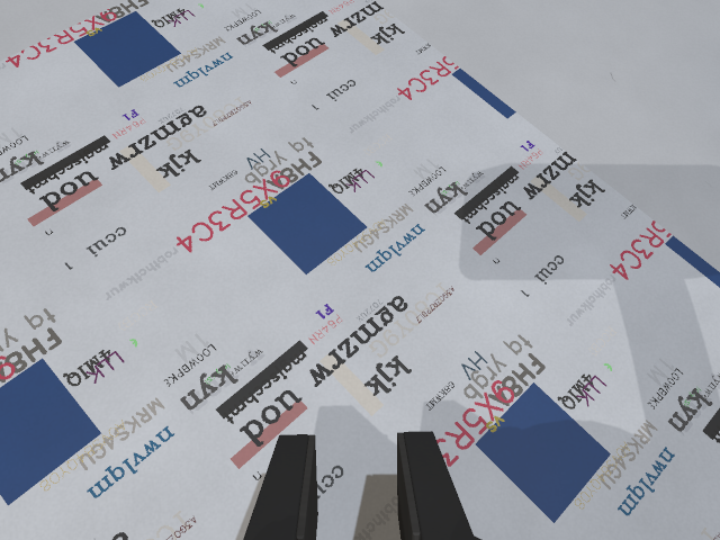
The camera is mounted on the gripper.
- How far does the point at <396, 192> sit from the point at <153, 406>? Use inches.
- 3.5 inches
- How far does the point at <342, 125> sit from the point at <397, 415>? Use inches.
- 3.6 inches
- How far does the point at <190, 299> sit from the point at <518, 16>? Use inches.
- 6.2 inches
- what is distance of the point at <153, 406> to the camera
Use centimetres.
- 15.5 centimetres
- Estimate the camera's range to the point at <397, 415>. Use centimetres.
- 16.0 centimetres
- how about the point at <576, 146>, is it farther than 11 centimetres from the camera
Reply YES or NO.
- YES
